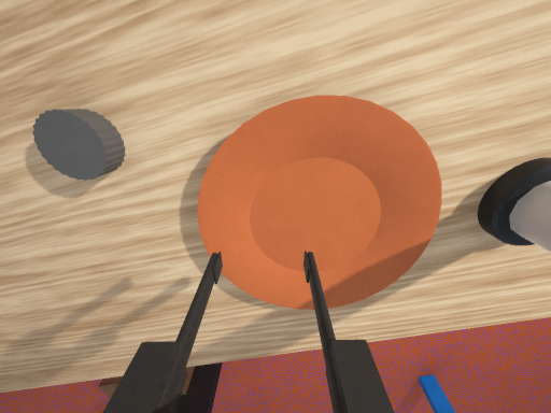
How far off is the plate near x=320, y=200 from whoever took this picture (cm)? 22.0 cm
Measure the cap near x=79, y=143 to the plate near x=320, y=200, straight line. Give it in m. 0.221 m
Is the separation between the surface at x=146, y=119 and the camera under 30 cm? Yes
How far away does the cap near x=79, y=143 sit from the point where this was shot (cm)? 17.9 cm
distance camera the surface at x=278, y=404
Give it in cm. 178.9 cm
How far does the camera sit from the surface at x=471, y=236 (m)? 0.240 m
